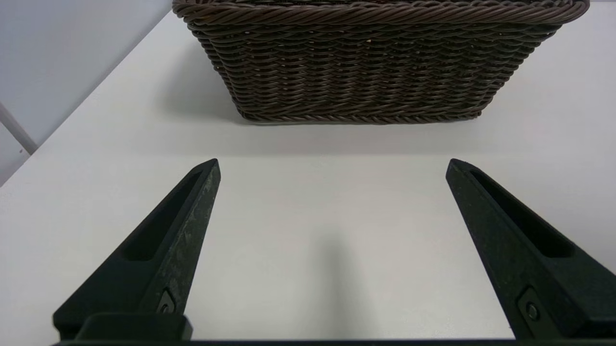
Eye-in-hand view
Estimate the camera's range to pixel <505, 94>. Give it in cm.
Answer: Around 31.7 centimetres.
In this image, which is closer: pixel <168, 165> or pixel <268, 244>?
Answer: Pixel <268, 244>.
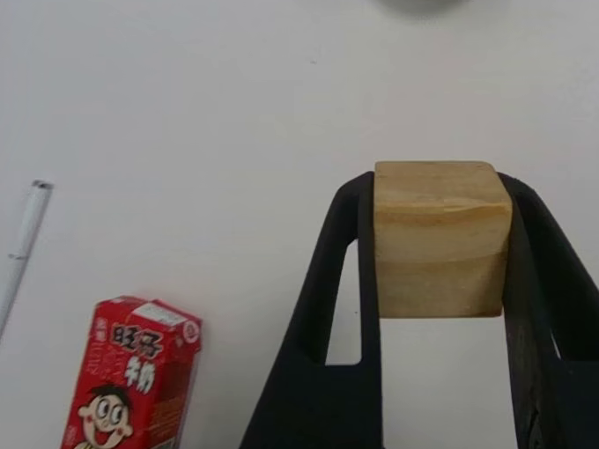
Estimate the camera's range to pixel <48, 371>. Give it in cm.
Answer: Around 36.5 centimetres.
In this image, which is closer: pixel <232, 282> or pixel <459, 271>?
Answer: Pixel <459, 271>.
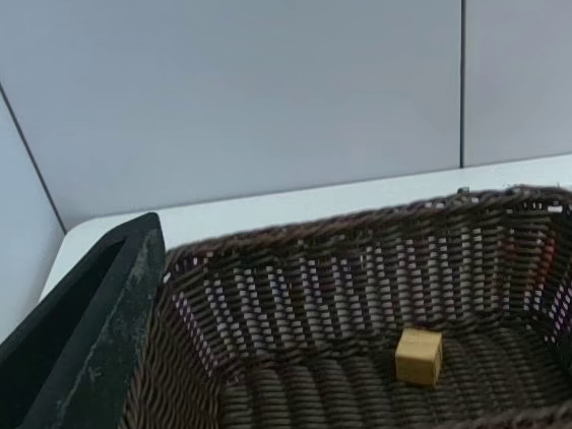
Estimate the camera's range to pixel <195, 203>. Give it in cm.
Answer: Around 66.3 centimetres.
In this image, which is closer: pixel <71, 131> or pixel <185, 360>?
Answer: Pixel <185, 360>.
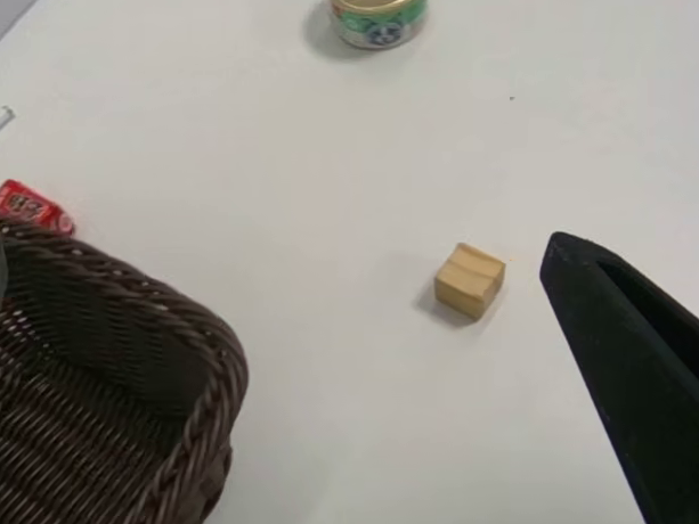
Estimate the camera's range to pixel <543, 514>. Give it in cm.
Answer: Around 34.8 centimetres.
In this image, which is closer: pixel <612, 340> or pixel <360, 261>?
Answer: Pixel <612, 340>.
